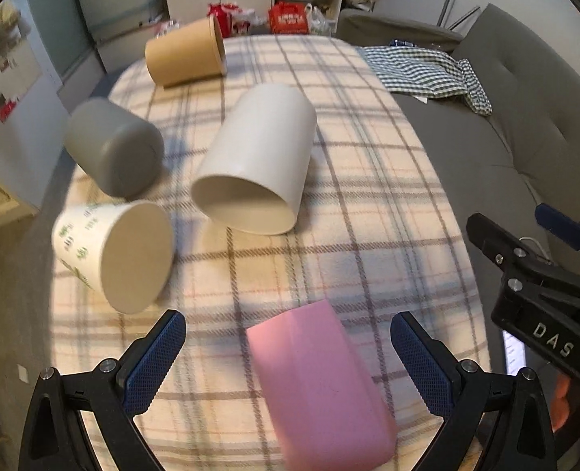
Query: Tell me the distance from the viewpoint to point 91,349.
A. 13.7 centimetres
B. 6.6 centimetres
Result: A
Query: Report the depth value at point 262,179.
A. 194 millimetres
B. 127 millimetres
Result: B
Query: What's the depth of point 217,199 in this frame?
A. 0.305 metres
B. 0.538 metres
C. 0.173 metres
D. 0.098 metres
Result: C
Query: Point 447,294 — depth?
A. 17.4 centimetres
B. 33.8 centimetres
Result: A
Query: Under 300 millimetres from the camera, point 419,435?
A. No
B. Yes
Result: B
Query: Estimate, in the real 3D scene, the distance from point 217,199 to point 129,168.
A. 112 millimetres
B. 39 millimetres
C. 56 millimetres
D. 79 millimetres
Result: D
